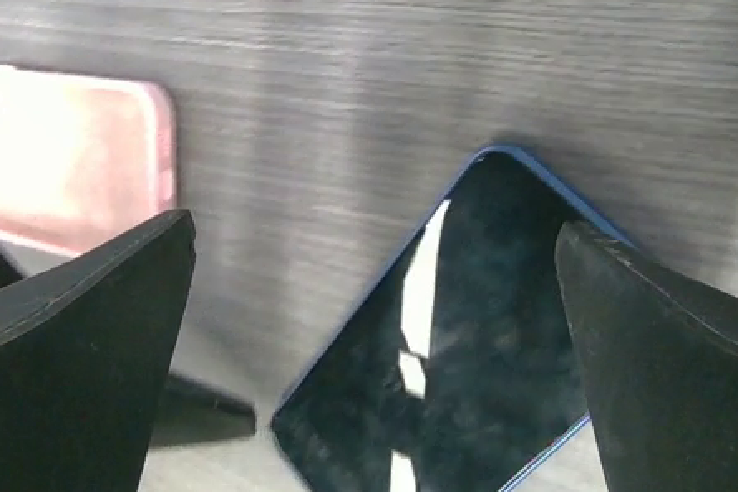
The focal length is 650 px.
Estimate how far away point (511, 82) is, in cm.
18.4
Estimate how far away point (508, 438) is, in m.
0.189
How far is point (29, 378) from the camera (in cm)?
8.2
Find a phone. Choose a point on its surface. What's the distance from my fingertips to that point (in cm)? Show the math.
Where the fingertips would meet: pixel (371, 238), depth: about 14.9 cm
Phone: pixel (441, 393), depth: about 19.8 cm
Forward = object depth - fingertip depth = 19.8 - 14.9 = 4.9 cm
Right of the fingertips: about 2.1 cm
Down from the fingertips: about 5.4 cm
Total distance = sqrt(forward^2 + right^2 + down^2) = sqrt(4.9^2 + 2.1^2 + 5.4^2) = 7.6 cm
